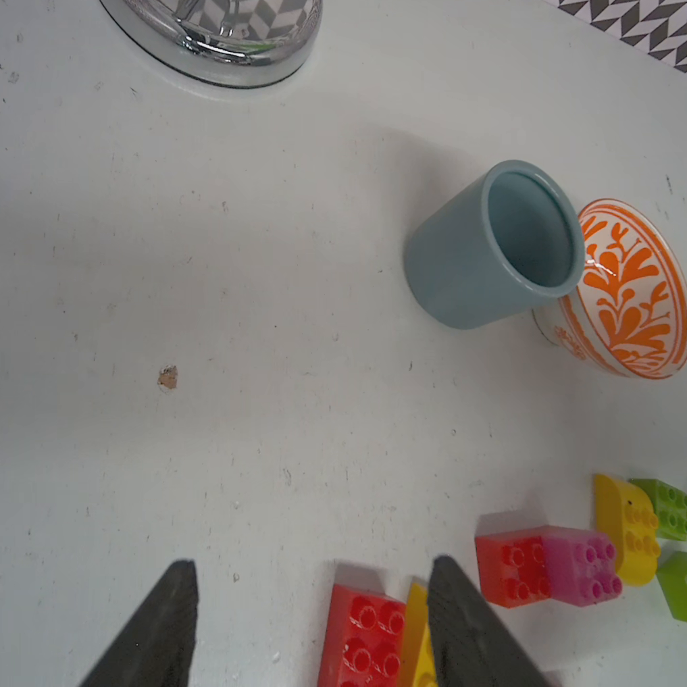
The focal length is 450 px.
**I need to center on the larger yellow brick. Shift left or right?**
The answer is right.

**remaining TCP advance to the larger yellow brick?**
Still 5.6 inches.

